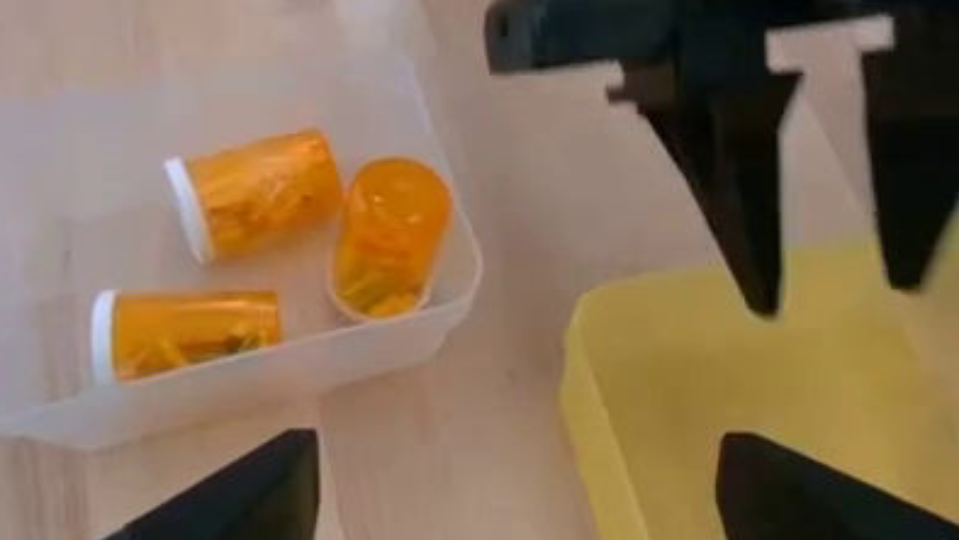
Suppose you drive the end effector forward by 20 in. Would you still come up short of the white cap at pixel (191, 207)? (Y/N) N
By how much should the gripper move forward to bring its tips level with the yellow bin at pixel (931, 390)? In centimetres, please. 21.9
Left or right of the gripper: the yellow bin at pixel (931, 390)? right
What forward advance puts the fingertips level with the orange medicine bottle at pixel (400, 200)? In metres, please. 0.202
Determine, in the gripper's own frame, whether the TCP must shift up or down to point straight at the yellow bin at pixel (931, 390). down
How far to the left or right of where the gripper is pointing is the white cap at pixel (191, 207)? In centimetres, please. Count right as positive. -11.7
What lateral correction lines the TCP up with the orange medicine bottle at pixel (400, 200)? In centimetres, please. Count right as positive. -2.9
